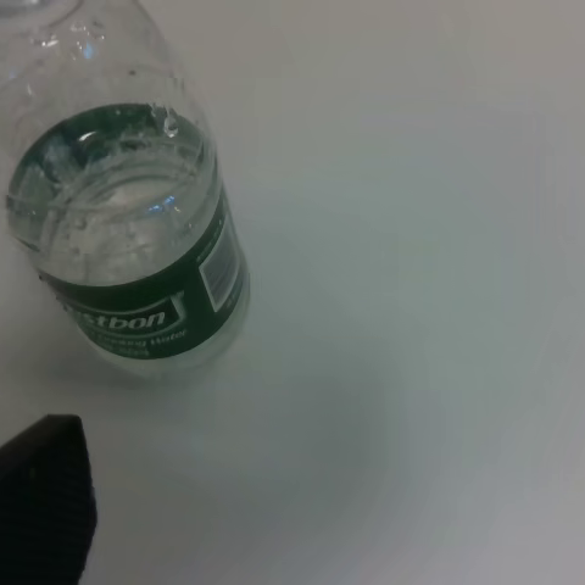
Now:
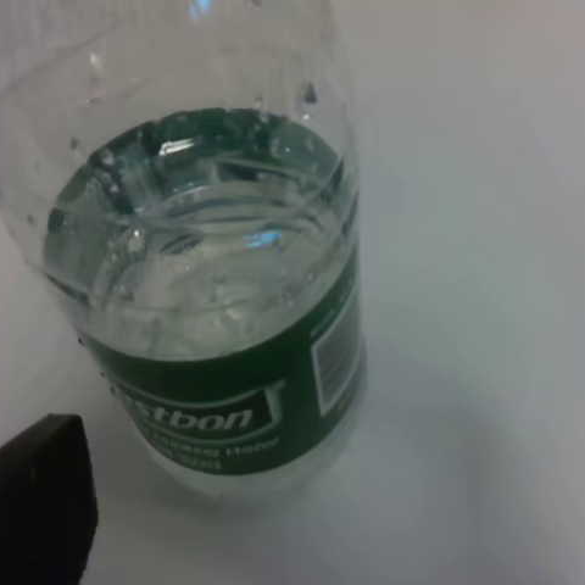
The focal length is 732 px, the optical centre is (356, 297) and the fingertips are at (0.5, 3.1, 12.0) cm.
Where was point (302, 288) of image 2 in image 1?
[186, 232]
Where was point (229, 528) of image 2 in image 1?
[159, 396]
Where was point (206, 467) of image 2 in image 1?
[138, 354]
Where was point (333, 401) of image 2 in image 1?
[222, 301]
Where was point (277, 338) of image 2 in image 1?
[173, 264]
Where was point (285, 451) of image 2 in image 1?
[193, 338]
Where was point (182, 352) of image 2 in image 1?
[112, 280]
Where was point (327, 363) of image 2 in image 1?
[212, 276]
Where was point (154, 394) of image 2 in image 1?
[94, 307]
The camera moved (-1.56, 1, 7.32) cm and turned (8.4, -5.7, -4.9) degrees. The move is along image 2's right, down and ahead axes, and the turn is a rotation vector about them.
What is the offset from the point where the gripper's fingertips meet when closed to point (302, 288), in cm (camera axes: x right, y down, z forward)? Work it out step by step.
Same point in image 1: (186, 232)
Lens distortion: small
Without the rotation = (186, 232) rotated by (-8.4, 5.7, 4.9) degrees = (263, 329)
Shift in y = 329 − 288 = 41 px
Pixels from centre = 329 − 297 = 32 px
Depth = (focal length × move down − pixels from centre × move ahead) ÷ shift = (732 × 1 − 32 × 7.32) ÷ 41 = (732 − 234.24) ÷ 41 = 497.76 ÷ 41 = 12.1 cm
Right of the camera = (x − centre x) × depth ÷ focal length = (302 − 356) × 12.1 ÷ 732 = -0.9 cm
Down from the camera = (y − centre y) × depth ÷ focal length = (288 − 297) × 12.1 ÷ 732 = -0.1 cm
From the fingertips = (right, down, depth) − fingertips = (-0.9, -0.1, 12.1) − (0.5, 3.1, 12.0) = (-1.4, -3.2, 0.1) cm
Is that point where the fingertips would close? no
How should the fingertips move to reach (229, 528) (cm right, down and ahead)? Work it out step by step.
Same point in image 1: (159, 396)
Lens distortion: small
Without the rotation = (159, 396) rotated by (-8.4, 5.7, 4.9) degrees = (218, 490)
Shift in y = 490 − 528 = -38 px
Pixels from centre = 490 − 297 = 193 px
Depth = (focal length × move down − pixels from centre × move ahead) ÷ shift = (732 × 1 − 193 × 7.32) ÷ (-38) = (732 − 1412.76) ÷ (-38) = -680.76 ÷ (-38) = 17.9 cm
Right of the camera = (x − centre x) × depth ÷ focal length = (229 − 356) × 17.9 ÷ 732 = -3.1 cm
Down from the camera = (y − centre y) × depth ÷ focal length = (528 − 297) × 17.9 ÷ 732 = 5.6 cm
From the fingertips = (right, down, depth) − fingertips = (-3.1, 5.6, 17.9) − (0.5, 3.1, 12.0) = (-3.6, 2.5, 5.9) cm
Is that point where the fingertips would close? no
